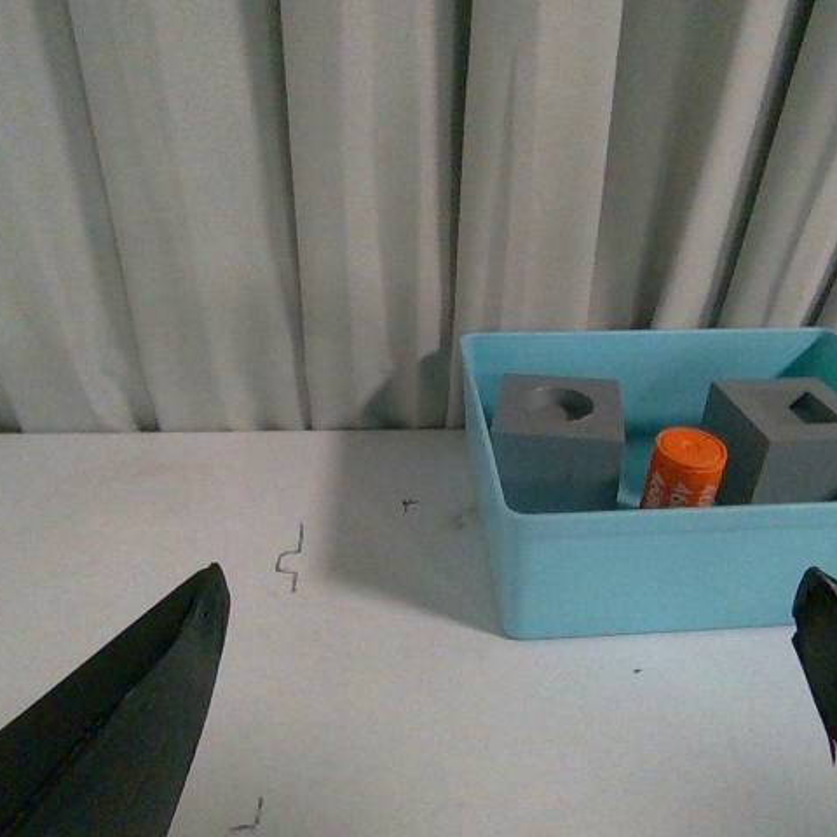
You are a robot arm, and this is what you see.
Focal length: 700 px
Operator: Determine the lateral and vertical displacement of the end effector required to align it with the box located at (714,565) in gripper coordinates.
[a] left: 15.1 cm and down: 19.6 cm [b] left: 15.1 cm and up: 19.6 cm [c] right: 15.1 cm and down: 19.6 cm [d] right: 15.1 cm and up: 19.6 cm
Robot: c
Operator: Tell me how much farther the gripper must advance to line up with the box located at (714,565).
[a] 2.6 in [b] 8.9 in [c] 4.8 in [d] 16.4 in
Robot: b
